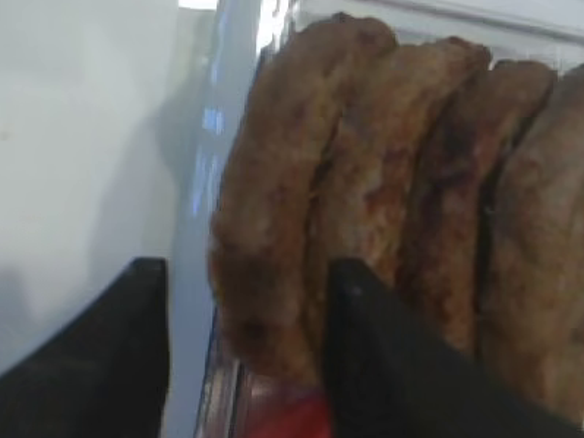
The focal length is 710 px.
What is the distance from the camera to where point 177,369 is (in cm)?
19.9

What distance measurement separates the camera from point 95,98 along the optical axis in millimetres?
190

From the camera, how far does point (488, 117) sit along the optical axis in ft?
0.529

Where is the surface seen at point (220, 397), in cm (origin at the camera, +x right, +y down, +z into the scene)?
(-1.9, 4.7, 19.3)

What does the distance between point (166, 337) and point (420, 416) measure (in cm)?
5.5

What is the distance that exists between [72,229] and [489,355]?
0.111 m

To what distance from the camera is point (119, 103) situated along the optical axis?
19.2 centimetres

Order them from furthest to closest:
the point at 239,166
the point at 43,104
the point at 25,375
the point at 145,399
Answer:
the point at 43,104 → the point at 239,166 → the point at 145,399 → the point at 25,375

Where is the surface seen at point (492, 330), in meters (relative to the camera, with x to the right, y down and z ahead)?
(0.043, 0.024, 0.161)

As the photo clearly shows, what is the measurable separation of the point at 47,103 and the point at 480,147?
11.1 cm

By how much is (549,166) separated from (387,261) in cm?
4.2

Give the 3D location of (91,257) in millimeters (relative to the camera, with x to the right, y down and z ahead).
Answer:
(-55, 10, 195)

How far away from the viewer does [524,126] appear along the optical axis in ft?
0.540

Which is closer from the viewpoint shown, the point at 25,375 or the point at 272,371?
the point at 25,375

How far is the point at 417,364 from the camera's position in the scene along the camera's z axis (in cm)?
8.5

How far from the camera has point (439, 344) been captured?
9.1cm

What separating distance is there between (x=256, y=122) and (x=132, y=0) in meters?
0.076

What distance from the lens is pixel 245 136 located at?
0.450ft

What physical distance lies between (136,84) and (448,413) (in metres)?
0.144

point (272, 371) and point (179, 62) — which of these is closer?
point (272, 371)

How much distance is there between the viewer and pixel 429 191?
0.517 feet

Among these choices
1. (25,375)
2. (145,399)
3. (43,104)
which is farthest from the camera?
(43,104)
